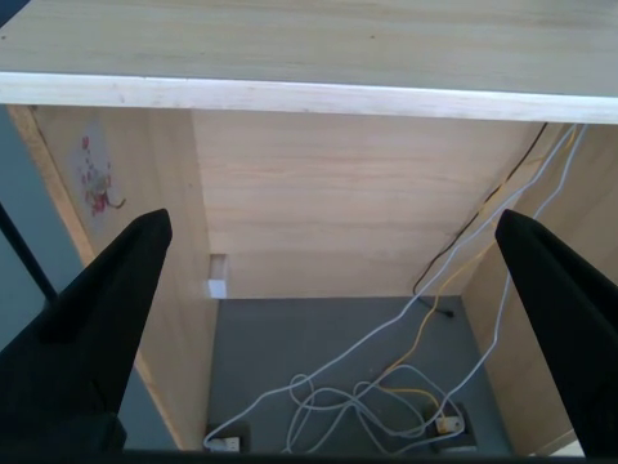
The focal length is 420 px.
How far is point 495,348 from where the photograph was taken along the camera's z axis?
1102 millimetres

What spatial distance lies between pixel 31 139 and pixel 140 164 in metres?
0.185

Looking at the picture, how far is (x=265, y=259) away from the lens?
1088 mm

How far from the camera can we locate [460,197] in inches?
38.56

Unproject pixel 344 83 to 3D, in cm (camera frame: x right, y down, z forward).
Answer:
(2.1, -9.3, 27.2)

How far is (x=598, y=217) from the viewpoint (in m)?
0.784

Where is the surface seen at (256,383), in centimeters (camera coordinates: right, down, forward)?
(-13.3, 37.7, 105.7)

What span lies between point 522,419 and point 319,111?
39.50 inches

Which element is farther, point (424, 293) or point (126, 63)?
point (424, 293)

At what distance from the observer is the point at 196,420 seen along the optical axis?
0.860 m

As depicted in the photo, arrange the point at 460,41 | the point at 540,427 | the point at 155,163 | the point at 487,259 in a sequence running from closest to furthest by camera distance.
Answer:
1. the point at 460,41
2. the point at 155,163
3. the point at 540,427
4. the point at 487,259

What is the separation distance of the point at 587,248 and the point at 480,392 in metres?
0.494

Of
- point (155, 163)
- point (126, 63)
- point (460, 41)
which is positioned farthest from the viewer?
point (155, 163)

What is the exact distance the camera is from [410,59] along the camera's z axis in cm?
29.3

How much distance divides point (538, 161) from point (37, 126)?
88.5 centimetres

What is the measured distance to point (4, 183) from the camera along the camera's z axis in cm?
145.6

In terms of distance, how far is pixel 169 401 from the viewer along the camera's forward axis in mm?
618

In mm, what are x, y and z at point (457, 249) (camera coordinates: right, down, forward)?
(377, 46, 1104)

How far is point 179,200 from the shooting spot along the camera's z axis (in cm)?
69.1

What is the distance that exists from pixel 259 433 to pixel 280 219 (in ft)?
1.645

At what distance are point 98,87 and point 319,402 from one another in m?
0.948

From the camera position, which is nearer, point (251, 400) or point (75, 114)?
point (75, 114)

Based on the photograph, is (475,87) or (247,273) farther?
(247,273)
